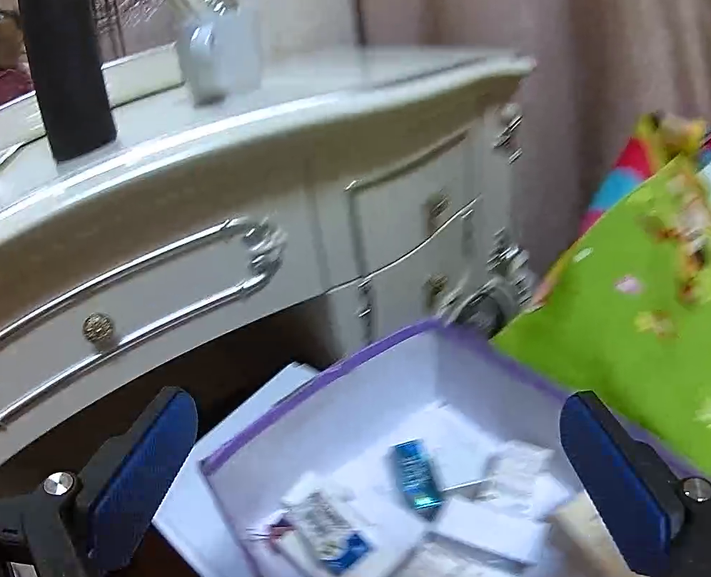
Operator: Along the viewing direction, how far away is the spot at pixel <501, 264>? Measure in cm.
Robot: 68.2 cm
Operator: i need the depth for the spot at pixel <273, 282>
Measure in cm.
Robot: 42.4 cm
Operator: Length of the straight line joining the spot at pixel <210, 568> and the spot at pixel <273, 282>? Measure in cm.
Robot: 28.4 cm
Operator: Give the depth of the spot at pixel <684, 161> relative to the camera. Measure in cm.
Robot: 48.3 cm
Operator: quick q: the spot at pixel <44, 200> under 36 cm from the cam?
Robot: yes
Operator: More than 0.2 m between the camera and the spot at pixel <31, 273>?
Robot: yes
